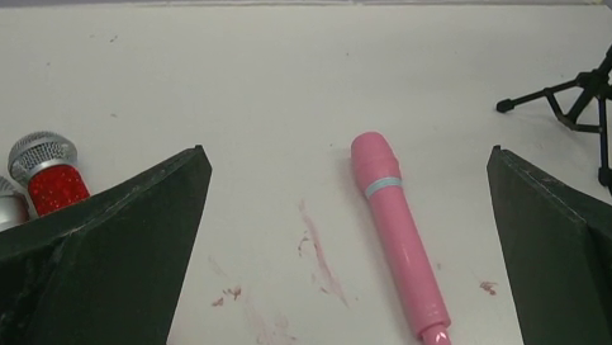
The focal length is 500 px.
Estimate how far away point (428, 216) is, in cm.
50.9
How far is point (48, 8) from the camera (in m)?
0.614
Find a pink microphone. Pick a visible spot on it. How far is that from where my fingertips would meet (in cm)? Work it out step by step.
Where the fingertips would meet: pixel (347, 162), depth ≈ 14.9 cm
Pink microphone: pixel (378, 173), depth ≈ 48.9 cm
Forward = object depth - fingertip depth = 48.9 - 14.9 = 34.0 cm
Right of the fingertips ≈ 1.6 cm
Down from the fingertips ≈ 5.3 cm
Distance = √(forward² + right² + down²) = √(34.0² + 1.6² + 5.3²) = 34.4 cm
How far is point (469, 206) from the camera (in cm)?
53.0
